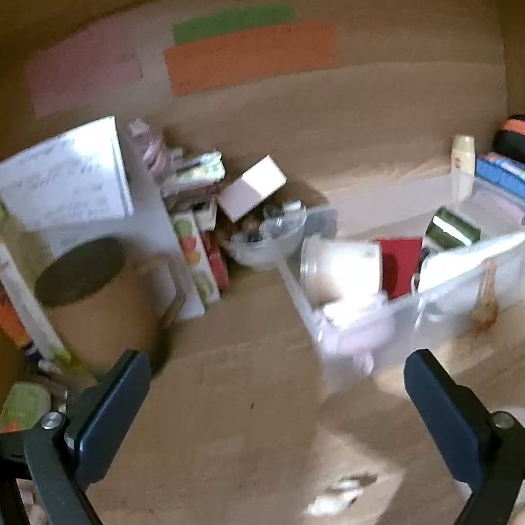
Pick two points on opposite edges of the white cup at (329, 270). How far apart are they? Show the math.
True span ≈ 6.8 cm
Edge pixels: (300, 270), (382, 270)
Span in pixels = 382 - 300 = 82 px
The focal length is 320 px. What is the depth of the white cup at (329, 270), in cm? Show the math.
Distance from the camera = focal length * true span / span in pixels = 320 * 6.8 / 82 = 26.5 cm
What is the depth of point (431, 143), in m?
0.42
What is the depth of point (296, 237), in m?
0.33
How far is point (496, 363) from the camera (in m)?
0.21
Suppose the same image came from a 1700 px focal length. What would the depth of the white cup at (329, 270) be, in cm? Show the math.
Distance from the camera = focal length * true span / span in pixels = 1700 * 6.8 / 82 = 141.0 cm
